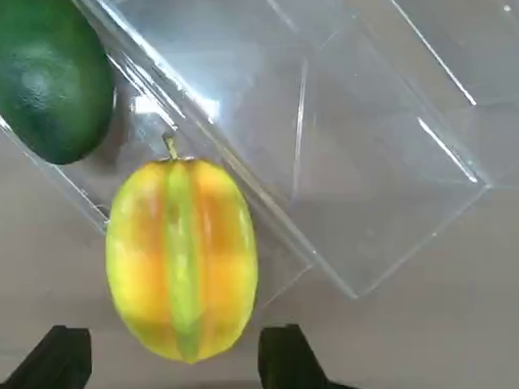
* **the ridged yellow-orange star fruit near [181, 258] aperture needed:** 72 millimetres
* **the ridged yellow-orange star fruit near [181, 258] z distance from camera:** 170 millimetres
